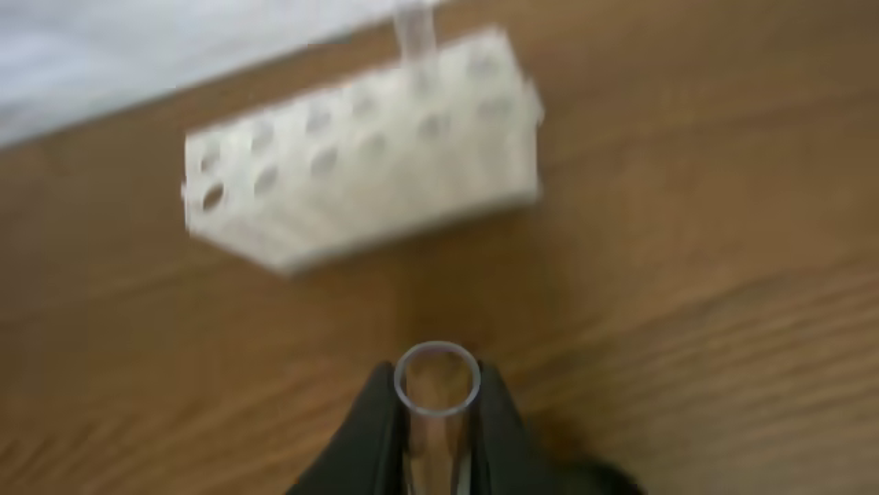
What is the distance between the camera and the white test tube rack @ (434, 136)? From the look of it, the white test tube rack @ (434, 136) is 8.6 in from the camera.
